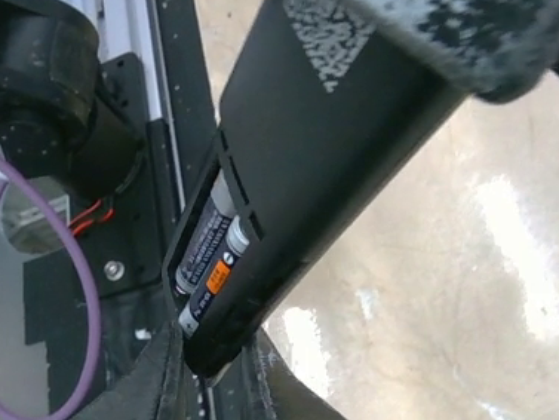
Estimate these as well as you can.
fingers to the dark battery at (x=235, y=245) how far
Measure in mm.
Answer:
45 millimeters
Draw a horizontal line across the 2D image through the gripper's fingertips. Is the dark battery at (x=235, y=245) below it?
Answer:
no
